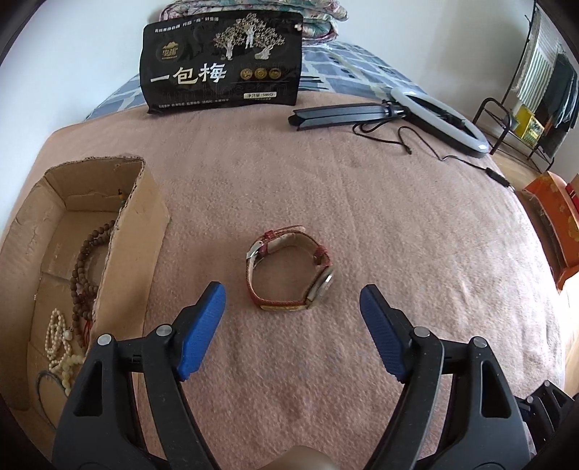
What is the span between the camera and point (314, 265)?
6.38 inches

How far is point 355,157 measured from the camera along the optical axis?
242 millimetres

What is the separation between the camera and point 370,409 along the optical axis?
0.103 metres

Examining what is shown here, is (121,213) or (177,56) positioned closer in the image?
(121,213)

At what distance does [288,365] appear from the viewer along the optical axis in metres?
0.121

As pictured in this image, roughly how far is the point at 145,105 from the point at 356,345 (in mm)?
452

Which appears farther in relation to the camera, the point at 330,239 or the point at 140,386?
the point at 330,239

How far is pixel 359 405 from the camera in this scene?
10.6 centimetres

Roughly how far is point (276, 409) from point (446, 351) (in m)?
0.103

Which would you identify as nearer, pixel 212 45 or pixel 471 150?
pixel 212 45

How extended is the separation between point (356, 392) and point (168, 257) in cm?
16.7

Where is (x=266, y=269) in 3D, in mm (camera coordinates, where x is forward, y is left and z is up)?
(158, 17, -30)

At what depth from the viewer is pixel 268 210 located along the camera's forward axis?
7.36 inches

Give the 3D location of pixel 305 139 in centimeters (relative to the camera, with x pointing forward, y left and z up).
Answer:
(25.3, -1.8, 10.6)

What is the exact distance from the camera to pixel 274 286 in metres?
0.151

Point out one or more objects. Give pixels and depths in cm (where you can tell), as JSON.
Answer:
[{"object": "orange box", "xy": [557, 224]}, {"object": "cardboard box", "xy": [133, 231], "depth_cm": 11.0}, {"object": "red-strapped wristwatch", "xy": [289, 271], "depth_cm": 15.8}, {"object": "black snack bag", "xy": [220, 61], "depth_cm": 23.6}, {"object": "ring light", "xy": [441, 115]}]

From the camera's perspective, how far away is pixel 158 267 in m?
0.148

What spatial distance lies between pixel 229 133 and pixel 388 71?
776mm
